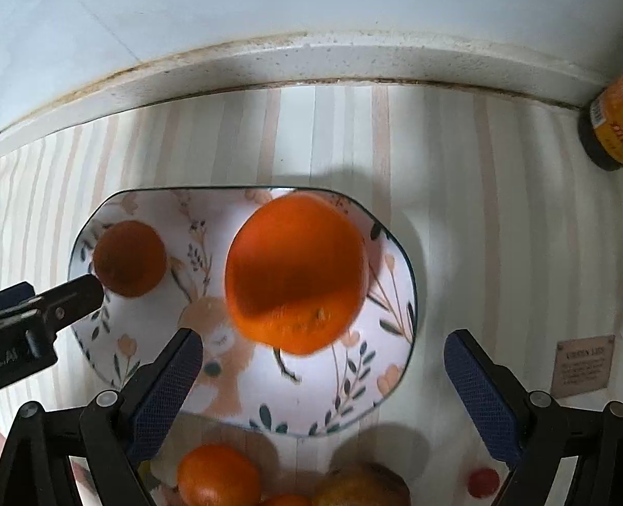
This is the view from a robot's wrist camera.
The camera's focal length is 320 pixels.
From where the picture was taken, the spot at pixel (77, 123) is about 26.7 cm away.
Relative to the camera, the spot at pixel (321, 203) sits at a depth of 15.3 cm.
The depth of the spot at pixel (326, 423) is 17.8 cm.
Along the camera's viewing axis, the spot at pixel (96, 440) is 5.2 cm out.
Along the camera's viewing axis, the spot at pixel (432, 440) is 19.0 cm out.
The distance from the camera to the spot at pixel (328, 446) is 20.0 cm.
